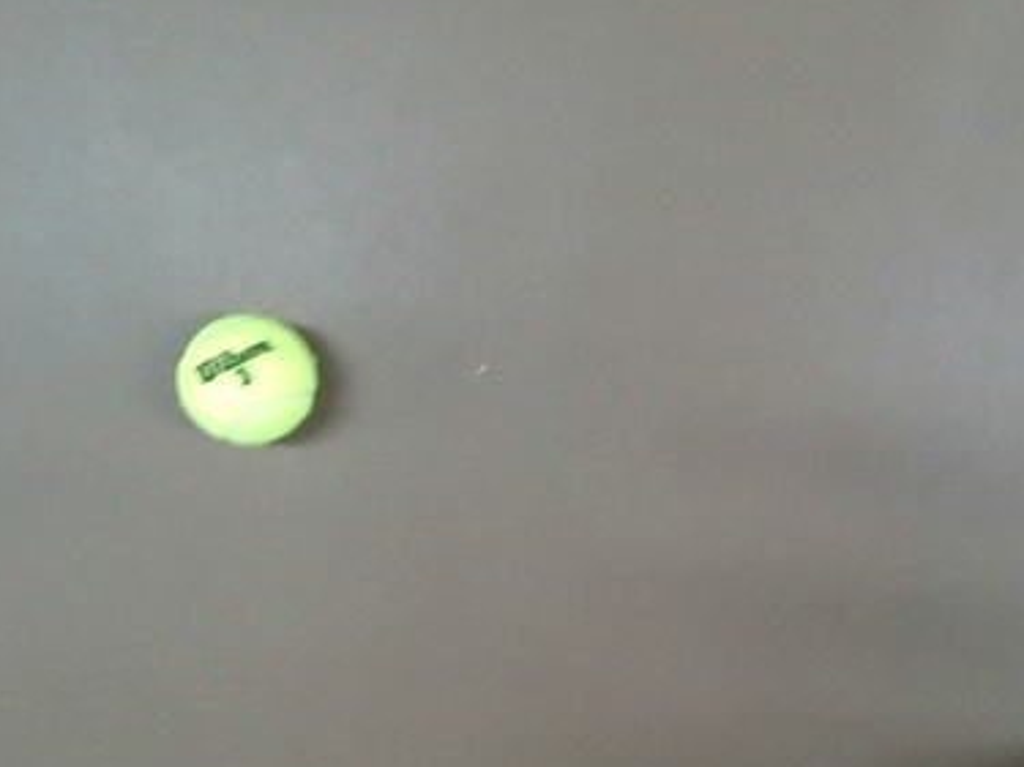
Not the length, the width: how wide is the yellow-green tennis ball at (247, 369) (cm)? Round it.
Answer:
7cm.
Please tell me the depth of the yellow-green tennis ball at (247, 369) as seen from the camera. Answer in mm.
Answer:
534mm.
